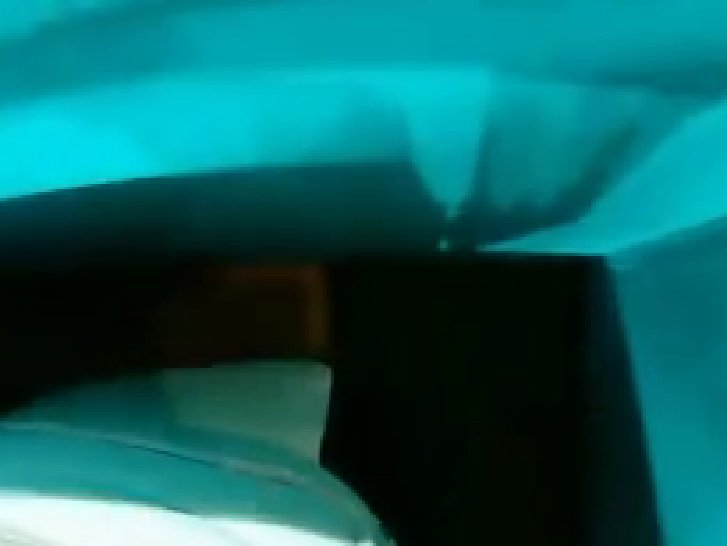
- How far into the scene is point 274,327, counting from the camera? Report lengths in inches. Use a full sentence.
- Point 274,327 is at a depth of 6.0 inches.
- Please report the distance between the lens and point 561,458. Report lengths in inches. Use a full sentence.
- The camera sees point 561,458 at a depth of 5.9 inches.
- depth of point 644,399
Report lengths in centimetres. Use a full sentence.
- Measured from the camera, point 644,399 is 11.6 centimetres away.
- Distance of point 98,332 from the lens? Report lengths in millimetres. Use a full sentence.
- From the viewpoint of this photo, point 98,332 is 153 millimetres away.
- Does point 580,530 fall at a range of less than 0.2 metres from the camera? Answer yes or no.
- yes
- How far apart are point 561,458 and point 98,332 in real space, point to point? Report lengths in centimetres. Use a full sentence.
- The direct distance between point 561,458 and point 98,332 works out to 13.3 centimetres.
